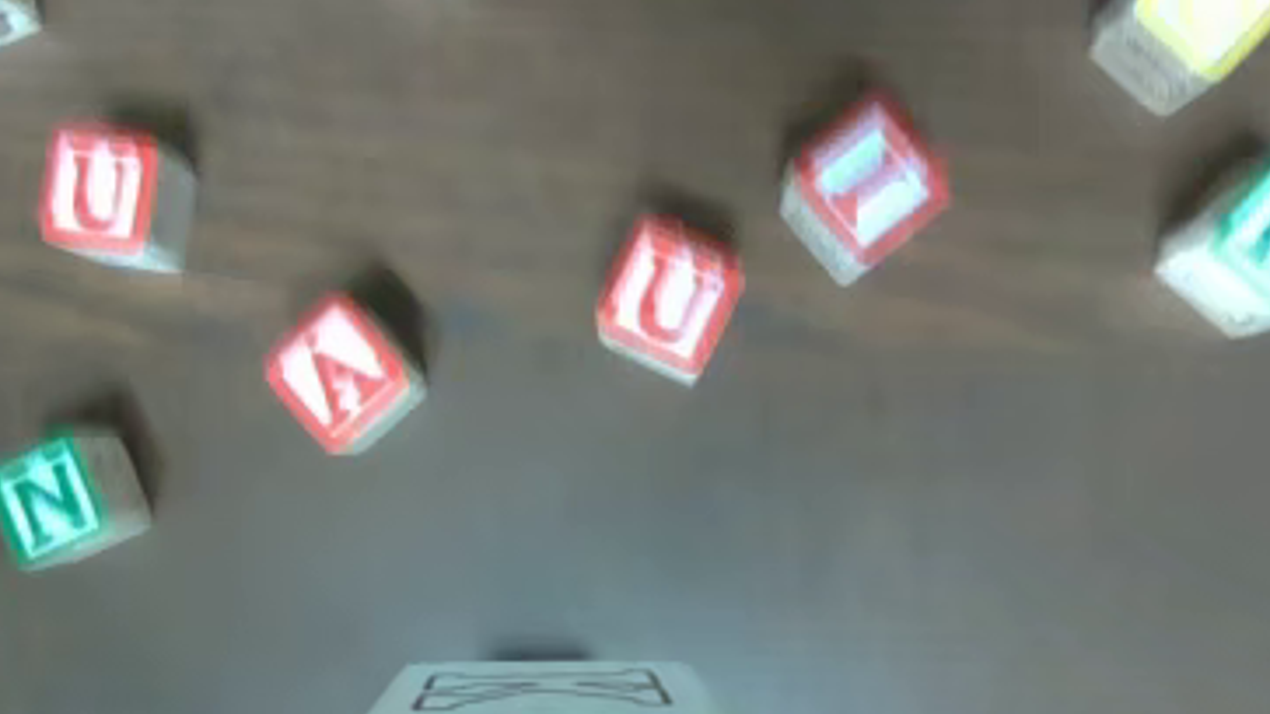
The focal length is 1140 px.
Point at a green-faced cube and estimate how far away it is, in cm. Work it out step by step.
Pixel: (68, 488)
Edge pixels: (5, 530), (134, 466)
Size in pixels = √((134 - 5)² + (530 - 466)²) = 144 px
Real size ≈ 3.9 cm
Distance from the camera = focal length · real size / size in pixels = 1140 · 3.9 / 144 = 30.9 cm
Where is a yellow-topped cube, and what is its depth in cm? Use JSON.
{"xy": [1201, 1], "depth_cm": 28.3}
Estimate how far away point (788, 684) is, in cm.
32.2
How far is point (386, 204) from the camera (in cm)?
33.4
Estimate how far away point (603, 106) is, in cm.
32.8
